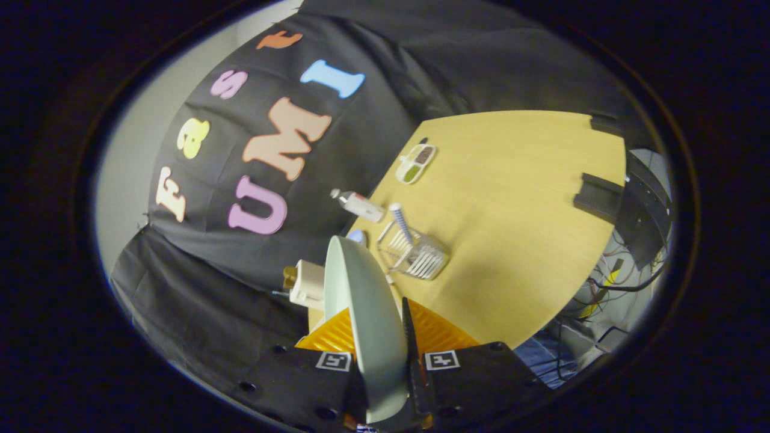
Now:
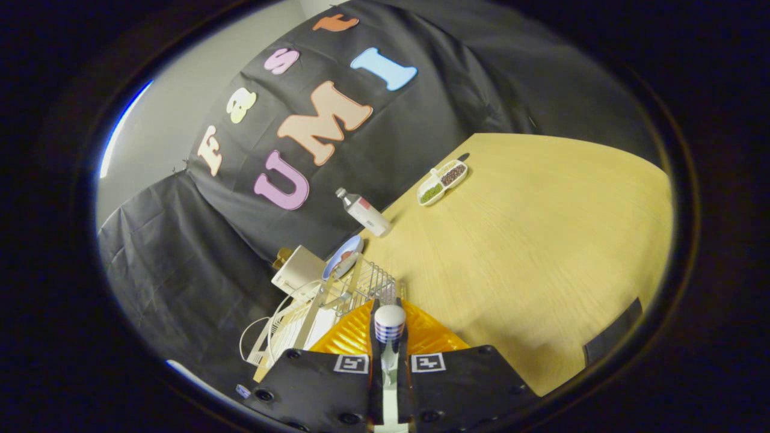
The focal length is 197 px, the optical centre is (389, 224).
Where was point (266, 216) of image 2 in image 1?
[249, 247]
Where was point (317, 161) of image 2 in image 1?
[290, 176]
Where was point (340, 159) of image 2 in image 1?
[311, 170]
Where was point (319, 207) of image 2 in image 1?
[299, 222]
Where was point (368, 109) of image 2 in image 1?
[327, 118]
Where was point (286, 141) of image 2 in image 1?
[253, 164]
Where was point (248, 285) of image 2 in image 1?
[261, 319]
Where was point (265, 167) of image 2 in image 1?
[236, 196]
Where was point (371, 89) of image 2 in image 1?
[325, 100]
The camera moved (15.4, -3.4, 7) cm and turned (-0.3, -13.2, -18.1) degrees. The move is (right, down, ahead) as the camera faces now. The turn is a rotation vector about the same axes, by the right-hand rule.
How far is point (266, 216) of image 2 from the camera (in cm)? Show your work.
Match in image 1: (249, 247)
Lens distortion: too large to triangulate
Depth: about 95.3 cm
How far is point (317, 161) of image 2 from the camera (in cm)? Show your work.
Match in image 1: (290, 176)
Lens distortion: too large to triangulate
Depth: about 81.8 cm
